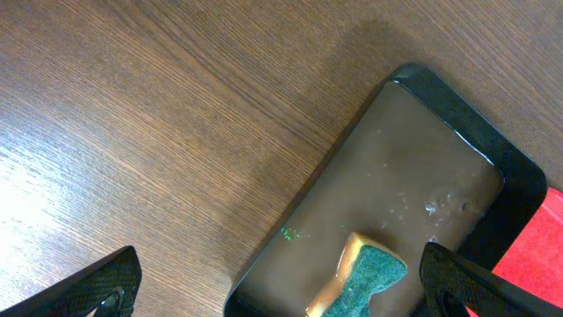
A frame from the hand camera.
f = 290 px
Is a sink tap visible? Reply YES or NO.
NO
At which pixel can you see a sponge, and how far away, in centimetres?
column 362, row 280, 25.4 cm
